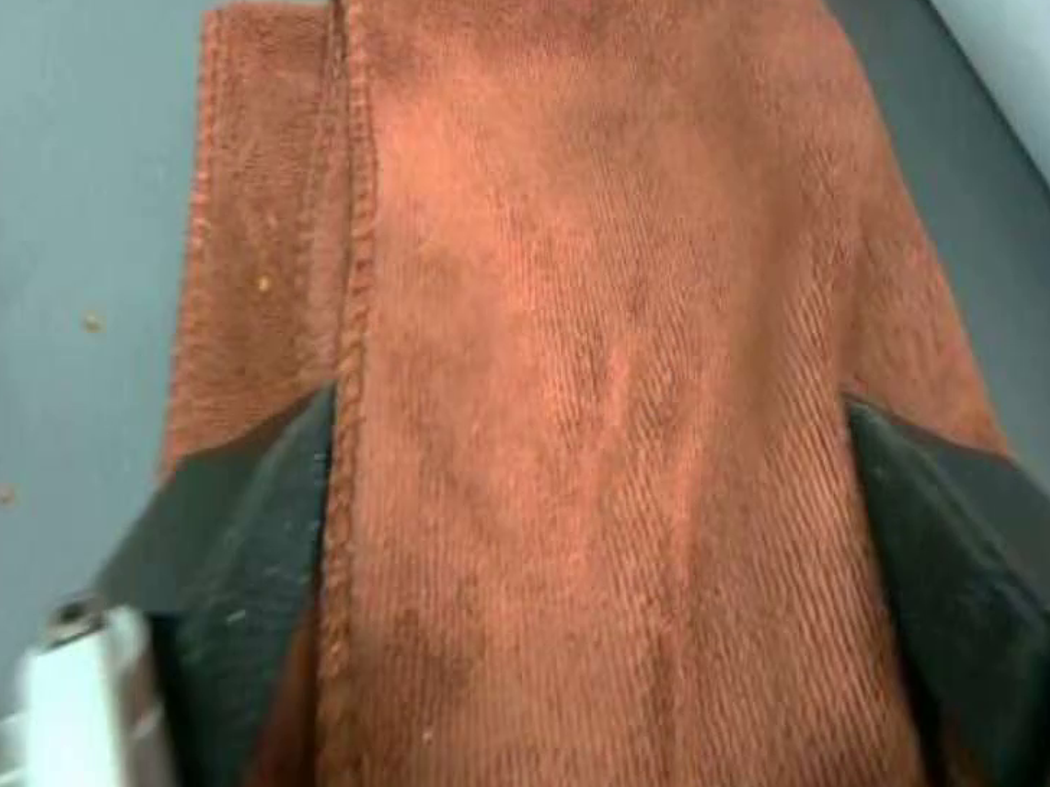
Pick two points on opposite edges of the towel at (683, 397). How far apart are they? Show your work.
Physical size ≈ 15.2 cm
Edges: (169, 421), (981, 384)
Size in the image = √((981 - 169)² + (421 - 384)²) = 813 px
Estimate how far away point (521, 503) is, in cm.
12.0
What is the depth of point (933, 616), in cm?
10.1
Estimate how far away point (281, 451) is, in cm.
10.3
